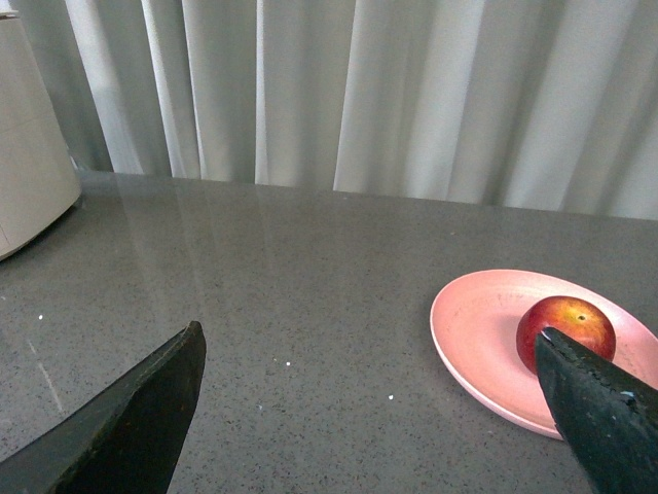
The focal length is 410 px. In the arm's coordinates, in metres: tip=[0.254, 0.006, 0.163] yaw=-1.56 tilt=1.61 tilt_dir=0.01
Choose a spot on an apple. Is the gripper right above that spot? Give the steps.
Apple: at (574, 316)
Spot straight below the gripper: below the picture
Gap right in the picture ≈ 0.216 m
Gap up in the picture ≈ 0.216 m
Picture right, in the arm's axes = (cos(yaw), sin(yaw)) = (cos(-1.56), sin(-1.56)) = (0.011, -1.000)
Picture up, in the arm's axes = (-sin(yaw), cos(yaw)) = (1.000, 0.011)
Move = gap right × picture right + gap up × picture up = 0.216 × (0.011, -1.000) + 0.216 × (1.000, 0.011) = (0.218, -0.214) m
New position = tip + move = (0.254, 0.006) + (0.218, -0.214) = (0.472, -0.208) m
Distance to move = √(0.218² + (-0.214)²) = 0.305 m
Lined up (within 0.02 m)? 0.305 ≥ 0.02, so no
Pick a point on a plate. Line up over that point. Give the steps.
Plate: at (478, 309)
Spot straight below the gripper: below the picture
Gap right in the picture ≈ 0.172 m
Gap up in the picture ≈ 0.310 m
Picture right, in the arm's axes = (cos(yaw), sin(yaw)) = (cos(-1.56), sin(-1.56)) = (0.011, -1.000)
Picture up, in the arm's axes = (-sin(yaw), cos(yaw)) = (1.000, 0.011)
Move = gap right × picture right + gap up × picture up = 0.172 × (0.011, -1.000) + 0.310 × (1.000, 0.011) = (0.312, -0.169) m
New position = tip + move = (0.254, 0.006) + (0.312, -0.169) = (0.566, -0.163) m
Distance to move = √(0.312² + (-0.169)²) = 0.355 m
Lined up already (within 0.02 m)? 0.355 ≥ 0.02, so no
